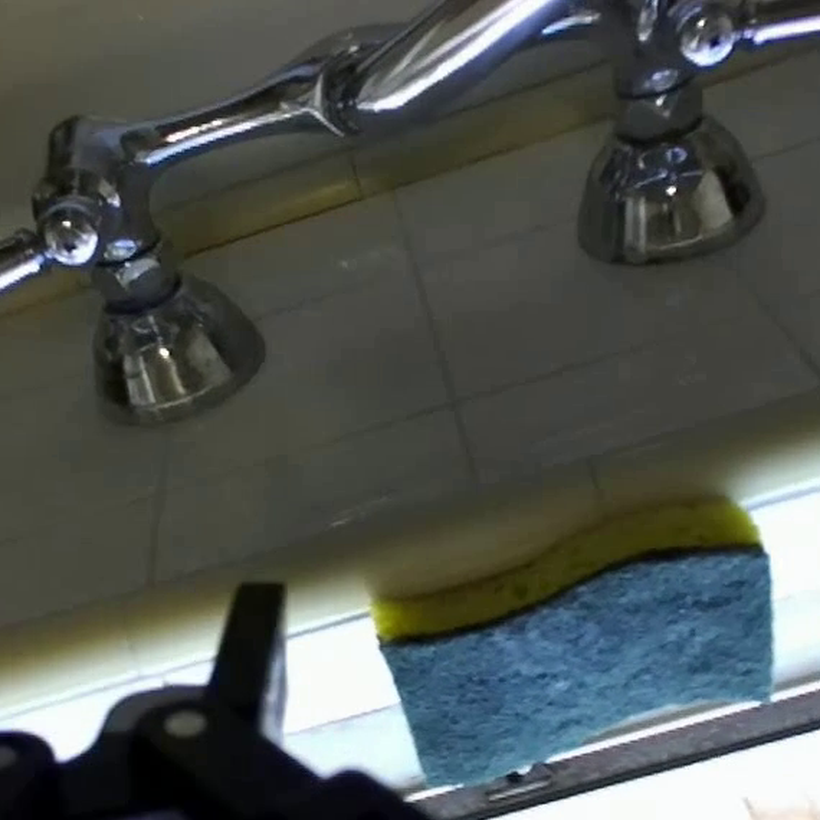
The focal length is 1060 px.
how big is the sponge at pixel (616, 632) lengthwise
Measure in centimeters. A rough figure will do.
Maybe 11 centimeters.
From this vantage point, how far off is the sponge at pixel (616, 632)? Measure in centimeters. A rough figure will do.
Approximately 31 centimeters.
